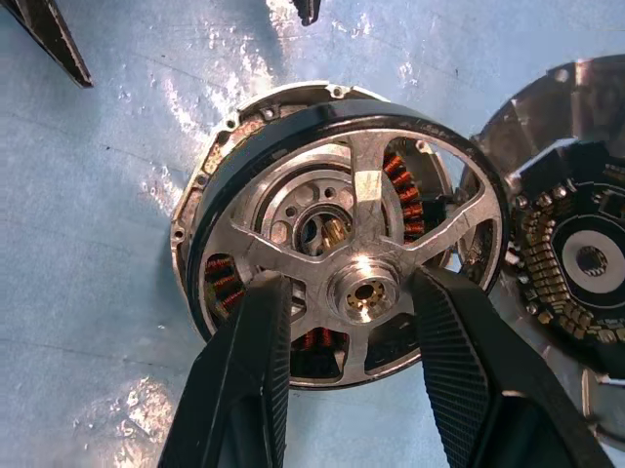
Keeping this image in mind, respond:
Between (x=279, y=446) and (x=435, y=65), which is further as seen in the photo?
(x=435, y=65)

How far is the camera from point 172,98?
0.146 m

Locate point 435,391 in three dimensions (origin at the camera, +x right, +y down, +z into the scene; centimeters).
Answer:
(2.6, 3.3, 8.0)

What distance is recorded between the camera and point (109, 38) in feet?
0.449

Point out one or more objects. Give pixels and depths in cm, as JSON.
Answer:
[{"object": "spoked rotor", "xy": [352, 229], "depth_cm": 8.9}]

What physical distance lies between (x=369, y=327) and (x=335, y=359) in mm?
16

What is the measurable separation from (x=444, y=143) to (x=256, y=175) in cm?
4.2

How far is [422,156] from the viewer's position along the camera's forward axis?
99mm

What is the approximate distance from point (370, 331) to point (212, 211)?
0.187ft

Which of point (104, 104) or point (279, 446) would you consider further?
point (104, 104)

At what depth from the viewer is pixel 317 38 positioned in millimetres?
165

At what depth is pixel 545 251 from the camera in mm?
113

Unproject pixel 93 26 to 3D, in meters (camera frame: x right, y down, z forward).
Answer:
(-0.076, -0.073, 0.135)

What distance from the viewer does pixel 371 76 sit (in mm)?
177

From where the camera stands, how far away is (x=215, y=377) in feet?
0.202

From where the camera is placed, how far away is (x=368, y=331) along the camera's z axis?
3.98 inches

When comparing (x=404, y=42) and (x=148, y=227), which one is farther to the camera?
(x=404, y=42)

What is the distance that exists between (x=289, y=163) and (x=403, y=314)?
0.174ft
